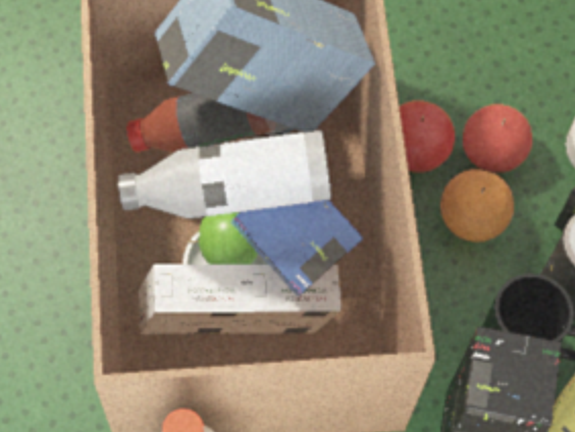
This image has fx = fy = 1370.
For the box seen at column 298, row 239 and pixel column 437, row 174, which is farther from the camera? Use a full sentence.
Between the box seen at column 298, row 239 and pixel column 437, row 174, the object deeper in the scene is pixel column 437, row 174.

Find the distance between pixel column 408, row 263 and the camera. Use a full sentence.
From the viewpoint of this photo, pixel column 408, row 263 is 1.11 m away.

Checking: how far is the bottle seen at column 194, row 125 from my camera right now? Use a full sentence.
The camera's distance to the bottle seen at column 194, row 125 comes out to 1.24 m.

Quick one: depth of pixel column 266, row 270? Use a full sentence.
Pixel column 266, row 270 has a depth from the camera of 1.19 m.

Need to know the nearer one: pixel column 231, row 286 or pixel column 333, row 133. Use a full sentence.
The nearer to the camera, of pixel column 231, row 286 and pixel column 333, row 133, is pixel column 231, row 286.

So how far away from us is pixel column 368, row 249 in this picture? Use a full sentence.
The distance between the lens and pixel column 368, row 249 is 1.32 m.

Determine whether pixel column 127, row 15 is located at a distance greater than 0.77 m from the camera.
Yes.

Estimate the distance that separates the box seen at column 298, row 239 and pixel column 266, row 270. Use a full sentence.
As the crow flies, the box seen at column 298, row 239 to pixel column 266, row 270 is 0.04 m.

